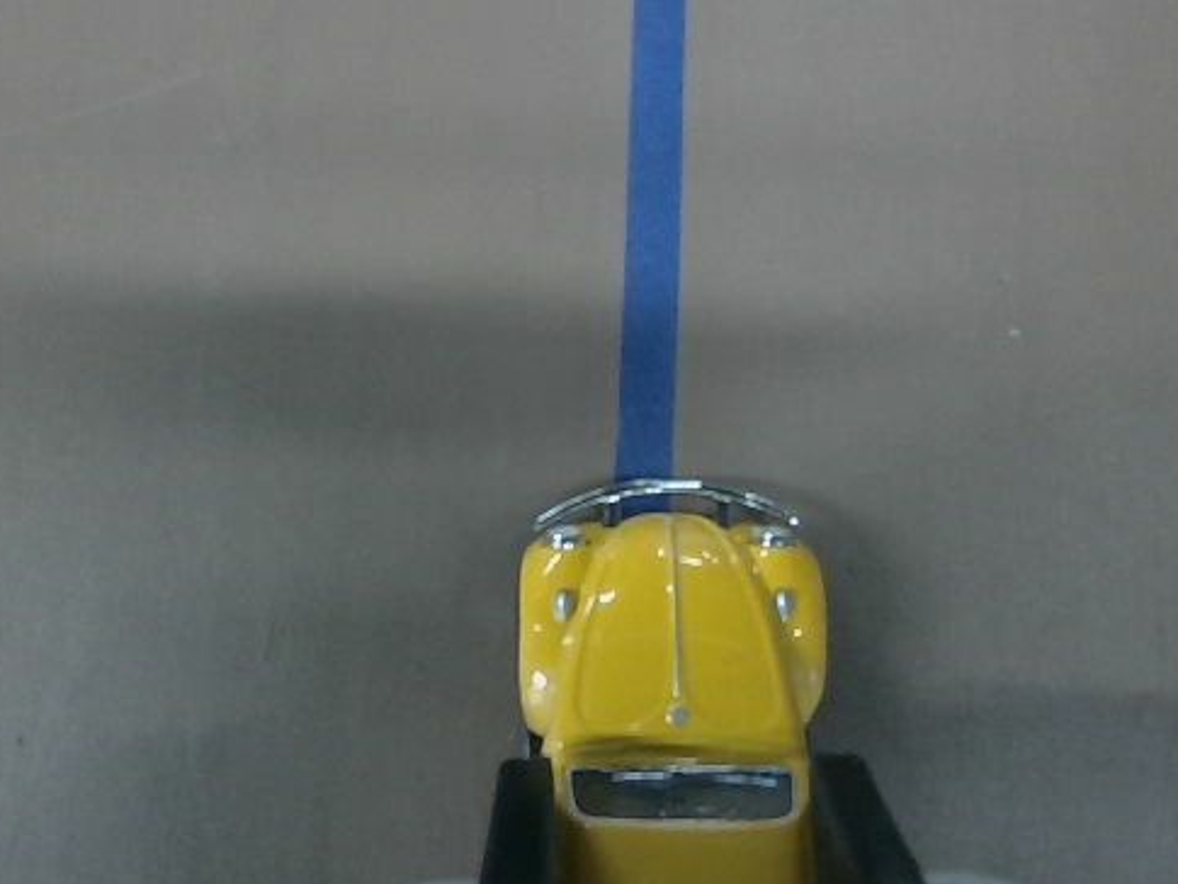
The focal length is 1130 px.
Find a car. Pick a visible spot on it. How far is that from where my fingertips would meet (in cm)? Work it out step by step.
Where the fingertips would meet: at (679, 835), depth ≈ 16.0 cm
Car: at (674, 610), depth ≈ 15.0 cm
Forward = object depth - fingertip depth = 15.0 - 16.0 = -1.0 cm
Right of the fingertips ≈ -0.1 cm
Down from the fingertips ≈ -3.4 cm
Straight-line distance = √(forward² + right² + down²) = √((-1.0)² + (-0.1)² + (-3.4)²) = 3.5 cm
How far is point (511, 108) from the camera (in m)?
0.21
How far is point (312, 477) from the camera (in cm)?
19.5
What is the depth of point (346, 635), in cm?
19.0
